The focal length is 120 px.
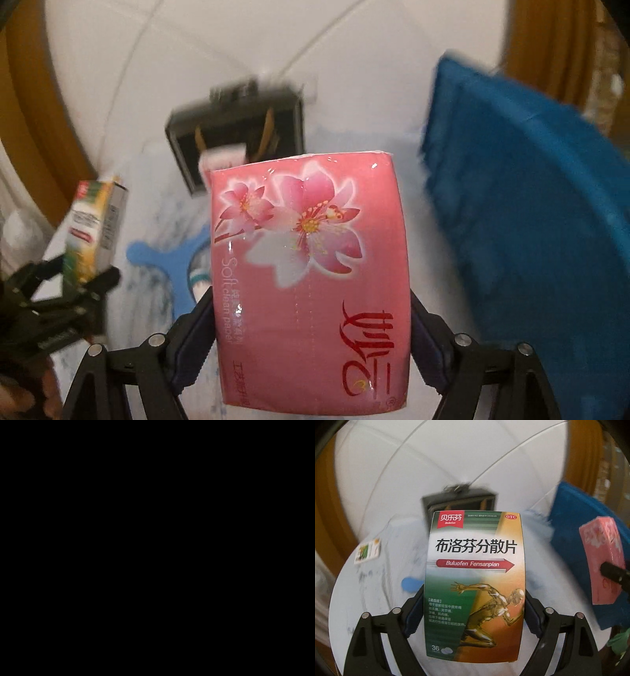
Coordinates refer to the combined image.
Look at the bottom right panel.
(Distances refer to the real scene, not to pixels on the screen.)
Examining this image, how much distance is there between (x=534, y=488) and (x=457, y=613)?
855 millimetres

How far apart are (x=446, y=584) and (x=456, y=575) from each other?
0.035 ft

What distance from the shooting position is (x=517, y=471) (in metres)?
0.550

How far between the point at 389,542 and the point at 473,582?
1.715ft

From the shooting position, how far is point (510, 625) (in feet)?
0.263

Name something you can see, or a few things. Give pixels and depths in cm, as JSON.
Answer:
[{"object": "medicine box", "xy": [475, 587], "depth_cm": 9.0}, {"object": "table", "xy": [374, 597], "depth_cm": 27.1}]

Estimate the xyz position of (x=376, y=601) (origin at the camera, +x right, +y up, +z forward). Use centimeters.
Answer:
(-29.0, -14.8, 26.4)

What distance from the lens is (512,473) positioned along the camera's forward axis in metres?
0.556

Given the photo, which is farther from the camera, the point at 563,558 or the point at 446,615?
the point at 563,558

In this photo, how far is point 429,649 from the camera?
7.6 cm

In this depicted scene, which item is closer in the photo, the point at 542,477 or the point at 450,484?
the point at 450,484

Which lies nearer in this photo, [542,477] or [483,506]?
[483,506]

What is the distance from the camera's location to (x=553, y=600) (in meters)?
0.291

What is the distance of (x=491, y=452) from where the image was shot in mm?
452

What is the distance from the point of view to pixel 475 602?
0.284 feet

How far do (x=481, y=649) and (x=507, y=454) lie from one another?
74.4 cm

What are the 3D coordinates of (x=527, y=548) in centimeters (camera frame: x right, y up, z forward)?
(22.8, 1.9, 45.6)

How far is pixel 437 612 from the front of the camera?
8.5 centimetres
